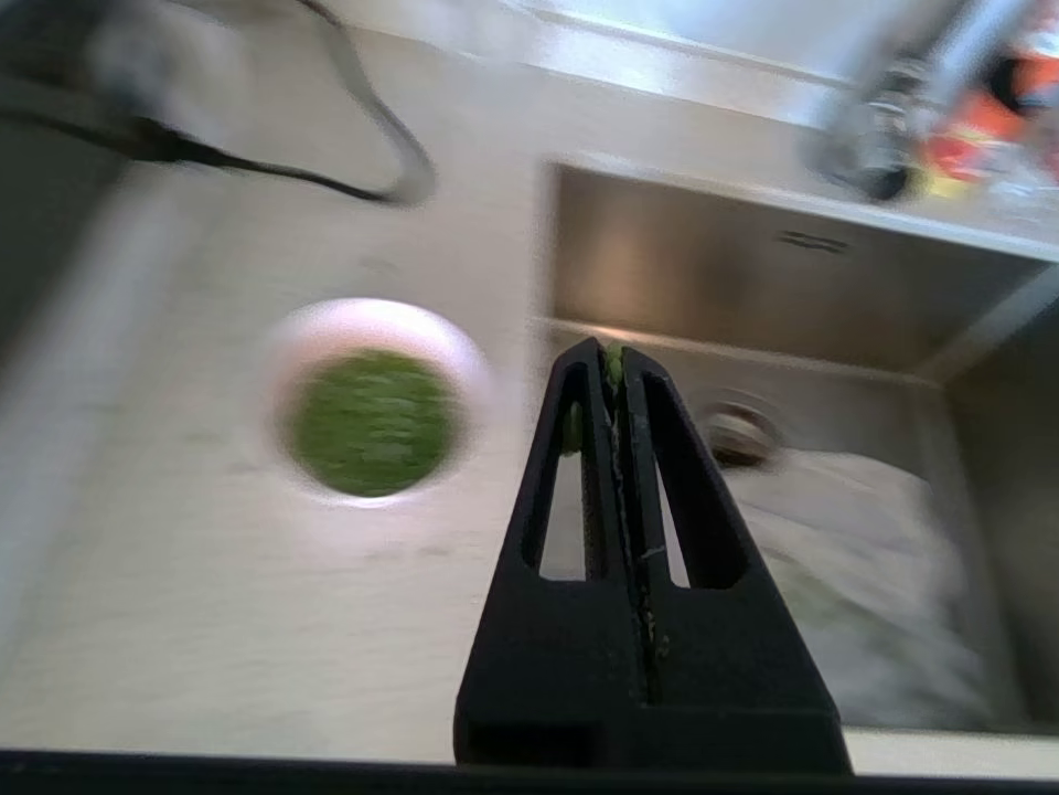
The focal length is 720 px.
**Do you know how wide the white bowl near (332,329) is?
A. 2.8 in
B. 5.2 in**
B

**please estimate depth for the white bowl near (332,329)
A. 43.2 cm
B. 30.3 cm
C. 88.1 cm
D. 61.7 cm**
A

